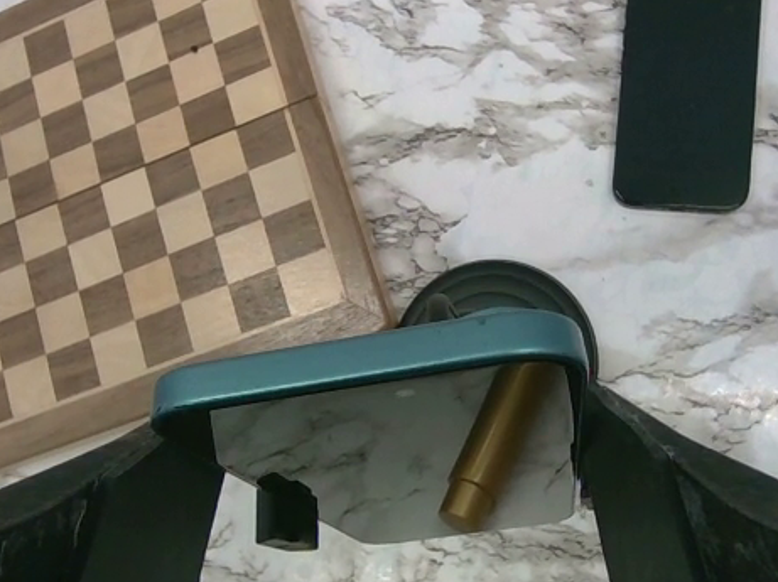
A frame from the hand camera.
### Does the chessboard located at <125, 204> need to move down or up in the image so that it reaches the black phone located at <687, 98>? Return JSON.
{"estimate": "up"}

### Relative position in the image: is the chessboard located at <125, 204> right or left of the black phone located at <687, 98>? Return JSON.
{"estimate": "left"}

